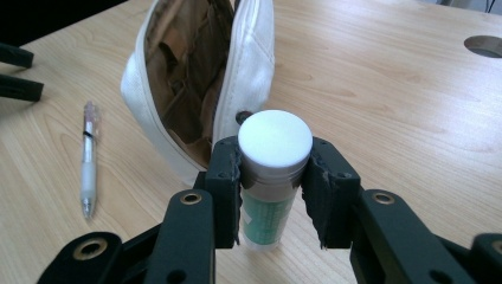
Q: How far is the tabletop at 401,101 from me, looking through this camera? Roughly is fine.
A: 25 centimetres
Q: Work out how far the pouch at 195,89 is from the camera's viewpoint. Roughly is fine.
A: 24 centimetres
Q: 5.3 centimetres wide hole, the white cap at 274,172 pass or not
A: yes
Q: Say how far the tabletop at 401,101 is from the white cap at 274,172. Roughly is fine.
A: 22 centimetres
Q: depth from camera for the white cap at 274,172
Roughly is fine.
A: 8 centimetres
